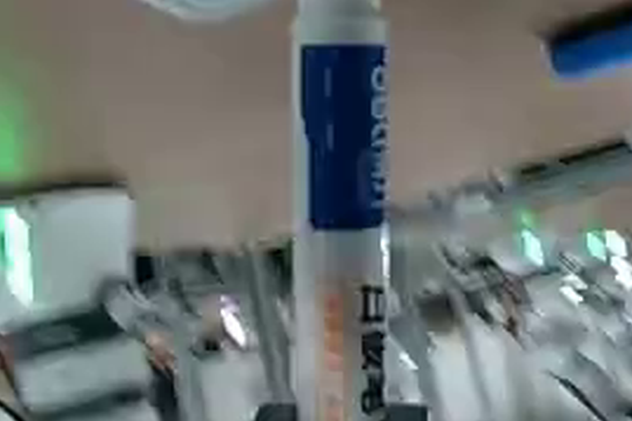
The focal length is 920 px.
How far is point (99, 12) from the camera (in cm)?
48.4
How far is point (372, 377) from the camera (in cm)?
13.8
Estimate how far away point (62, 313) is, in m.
0.817
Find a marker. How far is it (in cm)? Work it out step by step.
Location: (339, 27)
Edge pixels: (294, 275), (384, 275)
Size in pixels = 384 − 294 = 90 px
Physical size ≈ 1.3 cm
Distance from the camera = focal length × physical size / size in pixels = 920 × 1.3 / 90 = 13.3 cm
